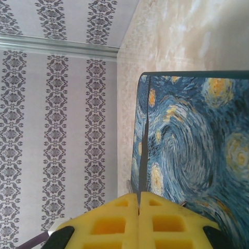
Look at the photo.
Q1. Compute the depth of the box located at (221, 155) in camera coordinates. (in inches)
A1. around 2.8in

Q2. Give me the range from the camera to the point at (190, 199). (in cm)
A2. around 8.9cm

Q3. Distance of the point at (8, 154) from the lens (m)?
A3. around 0.671m

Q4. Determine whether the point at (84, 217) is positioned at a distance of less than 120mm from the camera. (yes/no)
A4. yes

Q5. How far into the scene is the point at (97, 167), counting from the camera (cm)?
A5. around 72.6cm

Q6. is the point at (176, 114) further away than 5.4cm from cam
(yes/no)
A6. yes

